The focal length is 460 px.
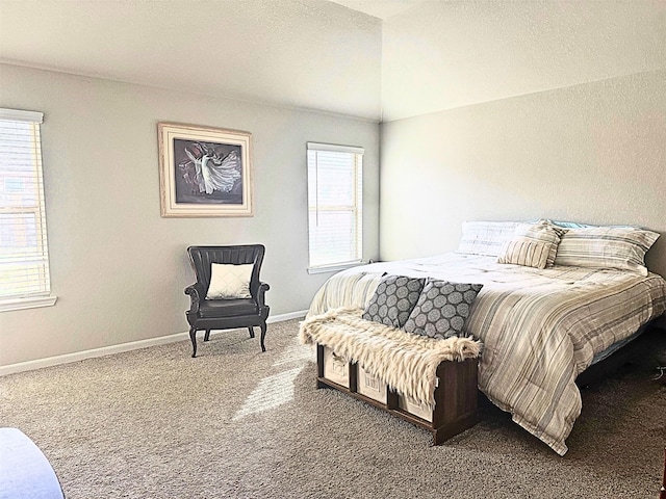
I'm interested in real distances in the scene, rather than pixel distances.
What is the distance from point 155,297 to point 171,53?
2.19 meters

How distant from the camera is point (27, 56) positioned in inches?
136

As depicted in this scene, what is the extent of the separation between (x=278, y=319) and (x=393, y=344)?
2.70 m

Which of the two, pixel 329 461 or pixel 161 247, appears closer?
pixel 329 461

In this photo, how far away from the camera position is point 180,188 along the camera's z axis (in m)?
4.43

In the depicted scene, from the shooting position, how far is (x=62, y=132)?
375 cm

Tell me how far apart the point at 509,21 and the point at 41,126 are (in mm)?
3831

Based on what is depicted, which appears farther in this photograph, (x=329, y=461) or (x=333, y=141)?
(x=333, y=141)

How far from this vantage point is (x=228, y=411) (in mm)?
2912

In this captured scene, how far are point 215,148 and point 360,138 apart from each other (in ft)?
6.66

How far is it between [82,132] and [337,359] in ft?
9.37

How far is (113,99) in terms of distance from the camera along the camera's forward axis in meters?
3.98

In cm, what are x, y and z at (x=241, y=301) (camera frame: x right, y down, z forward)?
(-83, 48, 415)

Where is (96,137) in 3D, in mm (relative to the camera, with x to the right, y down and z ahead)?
(-2029, -959, 3918)

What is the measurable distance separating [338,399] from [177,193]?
2.57 m

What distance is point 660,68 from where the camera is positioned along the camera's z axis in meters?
3.71

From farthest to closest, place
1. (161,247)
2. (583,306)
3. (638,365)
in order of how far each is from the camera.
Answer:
1. (161,247)
2. (638,365)
3. (583,306)

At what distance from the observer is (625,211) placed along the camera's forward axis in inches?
157

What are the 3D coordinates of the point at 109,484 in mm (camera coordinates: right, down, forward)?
(-1055, 1114, 2160)

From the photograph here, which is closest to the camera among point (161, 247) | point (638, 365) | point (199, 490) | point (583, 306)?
point (199, 490)

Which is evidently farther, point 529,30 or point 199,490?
point 529,30

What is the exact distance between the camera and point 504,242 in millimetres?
4422

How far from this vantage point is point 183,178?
4445mm
